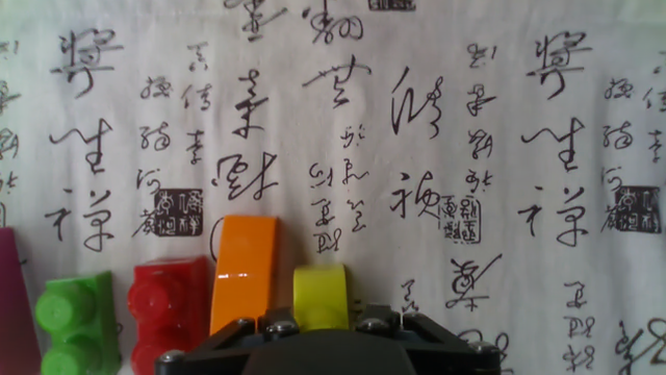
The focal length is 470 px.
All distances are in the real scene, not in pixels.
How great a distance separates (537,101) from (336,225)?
0.155 metres

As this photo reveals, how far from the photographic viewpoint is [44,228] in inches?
11.58

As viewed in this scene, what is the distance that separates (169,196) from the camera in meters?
0.298

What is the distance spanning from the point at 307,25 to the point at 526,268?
211 mm

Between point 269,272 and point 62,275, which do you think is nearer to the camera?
point 269,272

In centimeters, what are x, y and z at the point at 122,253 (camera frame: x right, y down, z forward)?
(-13.4, 4.4, 29.6)

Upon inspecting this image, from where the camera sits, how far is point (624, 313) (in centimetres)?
30.8

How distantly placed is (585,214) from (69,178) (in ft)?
1.083

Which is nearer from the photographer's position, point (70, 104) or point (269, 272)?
point (269, 272)

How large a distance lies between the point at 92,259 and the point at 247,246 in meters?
0.104

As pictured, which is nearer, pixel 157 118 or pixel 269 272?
pixel 269 272

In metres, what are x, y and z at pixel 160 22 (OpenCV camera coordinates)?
(-0.111, -0.102, 0.299)

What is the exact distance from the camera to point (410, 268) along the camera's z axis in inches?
11.97

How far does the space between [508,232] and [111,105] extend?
266 millimetres

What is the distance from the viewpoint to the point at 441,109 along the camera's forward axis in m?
0.307

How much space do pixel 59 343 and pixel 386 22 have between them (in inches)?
10.75

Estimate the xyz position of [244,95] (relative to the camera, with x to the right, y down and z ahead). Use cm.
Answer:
(-5.9, -5.6, 30.1)

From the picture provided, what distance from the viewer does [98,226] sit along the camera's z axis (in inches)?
11.62

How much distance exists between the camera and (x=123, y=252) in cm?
29.6

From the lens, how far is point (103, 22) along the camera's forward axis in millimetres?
297

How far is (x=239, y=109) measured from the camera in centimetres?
30.1
